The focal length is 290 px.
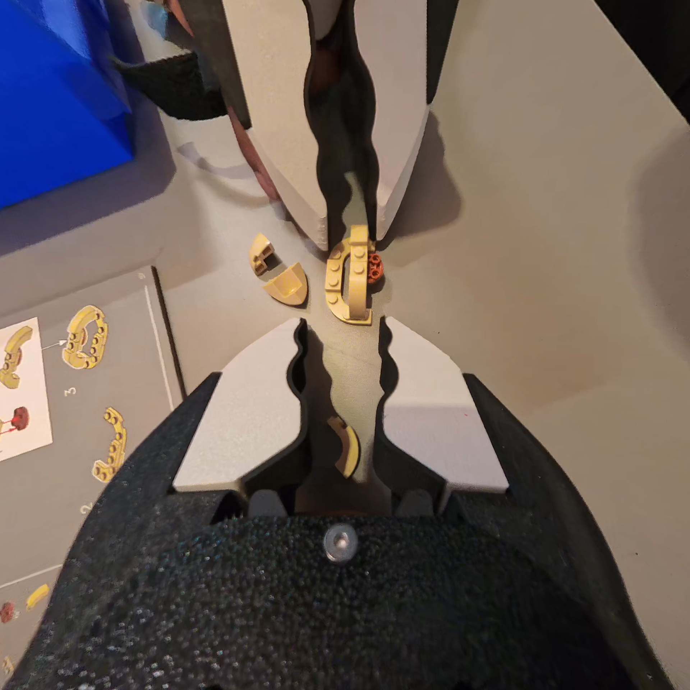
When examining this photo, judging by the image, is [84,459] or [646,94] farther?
[646,94]

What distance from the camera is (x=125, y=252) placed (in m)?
0.163

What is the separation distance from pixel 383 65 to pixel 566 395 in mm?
156

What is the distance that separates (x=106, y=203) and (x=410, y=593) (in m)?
0.230

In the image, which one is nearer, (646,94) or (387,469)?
(387,469)

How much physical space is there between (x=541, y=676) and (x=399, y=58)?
0.162 meters

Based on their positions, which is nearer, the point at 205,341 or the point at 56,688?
the point at 56,688

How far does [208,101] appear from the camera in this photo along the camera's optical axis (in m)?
0.134

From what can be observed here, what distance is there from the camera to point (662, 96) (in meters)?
0.161

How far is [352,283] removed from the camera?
0.440 feet

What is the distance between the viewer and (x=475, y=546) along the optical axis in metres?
0.049

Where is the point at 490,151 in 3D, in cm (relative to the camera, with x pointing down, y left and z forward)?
(-10.8, -8.1, 16.2)

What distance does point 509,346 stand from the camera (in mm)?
140

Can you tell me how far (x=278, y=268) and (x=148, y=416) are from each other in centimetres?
9.8

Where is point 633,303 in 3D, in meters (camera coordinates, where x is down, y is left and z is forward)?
(-0.020, -0.140, 0.140)

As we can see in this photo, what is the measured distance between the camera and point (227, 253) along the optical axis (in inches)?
6.27

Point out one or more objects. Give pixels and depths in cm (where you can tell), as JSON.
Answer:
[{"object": "table", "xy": [523, 261], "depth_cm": 14.8}, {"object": "tan brick ring", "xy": [351, 284]}]

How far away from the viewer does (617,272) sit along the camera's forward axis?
14.4cm
